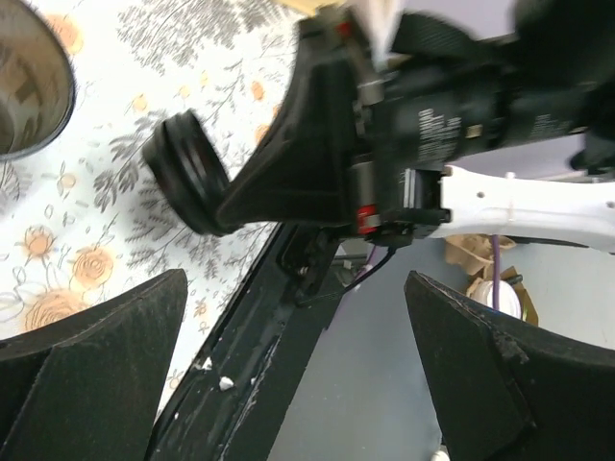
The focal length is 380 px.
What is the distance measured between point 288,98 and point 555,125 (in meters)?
0.133

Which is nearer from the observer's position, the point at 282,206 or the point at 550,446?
the point at 550,446

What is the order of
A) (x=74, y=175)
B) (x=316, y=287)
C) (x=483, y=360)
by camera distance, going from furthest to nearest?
(x=316, y=287) > (x=74, y=175) > (x=483, y=360)

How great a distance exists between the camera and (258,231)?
392mm

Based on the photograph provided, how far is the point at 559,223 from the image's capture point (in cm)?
35.2

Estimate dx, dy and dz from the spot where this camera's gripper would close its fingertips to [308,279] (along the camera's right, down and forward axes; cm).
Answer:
(1.2, 3.3, 28.2)

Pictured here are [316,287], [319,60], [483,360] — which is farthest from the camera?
[316,287]

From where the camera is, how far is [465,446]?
97mm

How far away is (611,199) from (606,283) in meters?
2.016

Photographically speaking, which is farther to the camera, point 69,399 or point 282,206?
point 282,206

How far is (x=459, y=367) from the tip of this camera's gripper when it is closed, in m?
0.068

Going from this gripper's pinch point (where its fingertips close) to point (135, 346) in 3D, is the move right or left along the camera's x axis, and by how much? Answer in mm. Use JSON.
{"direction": "left", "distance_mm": 44}

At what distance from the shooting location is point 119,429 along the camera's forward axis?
0.312ft

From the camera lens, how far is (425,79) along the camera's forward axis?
16.9cm

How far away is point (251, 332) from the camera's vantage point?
0.377m

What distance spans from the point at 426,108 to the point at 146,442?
0.170 meters

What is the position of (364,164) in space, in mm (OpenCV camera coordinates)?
(31, -34, 182)

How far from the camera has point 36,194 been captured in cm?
25.3

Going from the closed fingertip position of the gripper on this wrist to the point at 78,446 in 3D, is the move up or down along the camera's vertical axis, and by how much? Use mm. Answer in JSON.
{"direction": "down", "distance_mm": 27}

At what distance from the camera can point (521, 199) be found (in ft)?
1.163

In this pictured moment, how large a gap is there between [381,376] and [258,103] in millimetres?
401

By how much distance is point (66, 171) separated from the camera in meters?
0.267

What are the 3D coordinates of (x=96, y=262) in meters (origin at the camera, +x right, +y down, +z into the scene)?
(-0.150, 0.021, 0.276)

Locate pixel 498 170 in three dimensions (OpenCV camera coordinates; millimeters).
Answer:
(331, -106, 624)

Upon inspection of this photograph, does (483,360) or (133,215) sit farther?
(133,215)

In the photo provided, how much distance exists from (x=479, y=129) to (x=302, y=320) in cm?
29.9

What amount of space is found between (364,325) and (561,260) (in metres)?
2.102
